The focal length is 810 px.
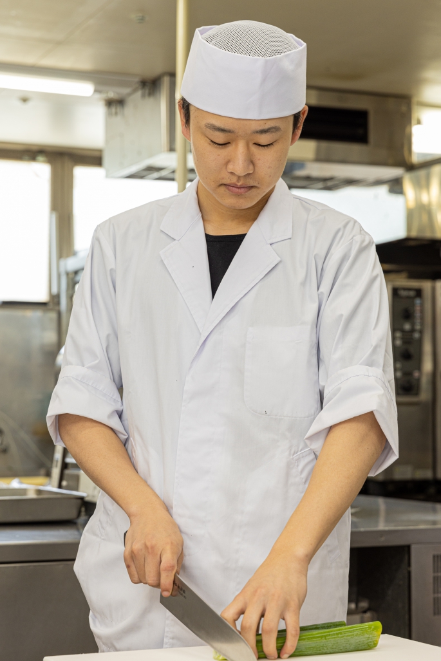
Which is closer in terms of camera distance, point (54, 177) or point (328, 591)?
point (328, 591)

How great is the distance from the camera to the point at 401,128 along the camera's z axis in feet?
13.1

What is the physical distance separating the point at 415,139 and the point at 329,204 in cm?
71

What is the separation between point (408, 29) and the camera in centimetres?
320

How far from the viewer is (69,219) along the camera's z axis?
17.3 ft

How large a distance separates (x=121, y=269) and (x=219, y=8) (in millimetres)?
2121

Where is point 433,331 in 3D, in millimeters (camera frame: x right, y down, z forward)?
(1094, 7, 4160)

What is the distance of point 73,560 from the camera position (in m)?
1.63

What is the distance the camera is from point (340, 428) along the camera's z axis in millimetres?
1062

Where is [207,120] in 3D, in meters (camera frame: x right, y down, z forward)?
(-0.02, -0.30, 1.14)

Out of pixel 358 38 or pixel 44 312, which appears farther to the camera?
pixel 44 312

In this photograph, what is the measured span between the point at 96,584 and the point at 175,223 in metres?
0.56

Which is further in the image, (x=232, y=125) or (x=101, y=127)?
(x=101, y=127)

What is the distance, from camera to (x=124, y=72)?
371cm

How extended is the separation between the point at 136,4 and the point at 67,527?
6.56ft

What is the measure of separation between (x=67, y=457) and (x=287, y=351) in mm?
1271

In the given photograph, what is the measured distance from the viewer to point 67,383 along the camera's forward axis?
1179 mm

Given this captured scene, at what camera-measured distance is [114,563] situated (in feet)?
3.86

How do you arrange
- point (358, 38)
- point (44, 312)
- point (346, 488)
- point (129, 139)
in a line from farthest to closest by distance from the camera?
point (44, 312) > point (129, 139) > point (358, 38) > point (346, 488)

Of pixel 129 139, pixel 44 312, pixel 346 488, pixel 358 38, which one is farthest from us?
pixel 44 312

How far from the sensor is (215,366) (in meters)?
1.15

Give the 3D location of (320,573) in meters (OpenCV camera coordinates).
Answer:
(0.14, 0.34, 1.14)
